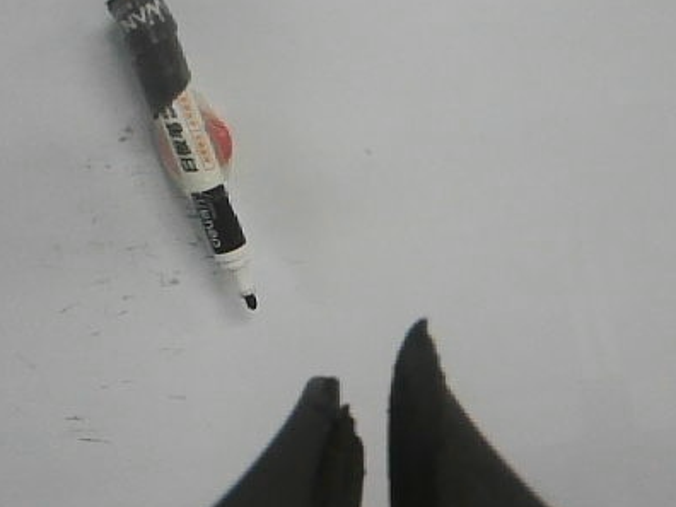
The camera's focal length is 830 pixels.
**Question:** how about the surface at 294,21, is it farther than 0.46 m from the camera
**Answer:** no

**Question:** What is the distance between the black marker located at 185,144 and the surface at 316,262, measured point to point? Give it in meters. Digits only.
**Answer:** 0.083

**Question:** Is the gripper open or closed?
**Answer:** Slightly open, nearly closed

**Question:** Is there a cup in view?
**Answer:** No, there is no cup in view.

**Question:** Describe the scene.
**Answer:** A whiteboard marker with a black tip and dark wrapping at its other end lies on a pale surface, over a small round object with a red part. The surface has scattered dark smudges, mostly on the left. Two dark gripper fingers reach in from the bottom edge, with a narrow gap between them.

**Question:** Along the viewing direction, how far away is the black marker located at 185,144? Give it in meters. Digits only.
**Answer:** 0.328

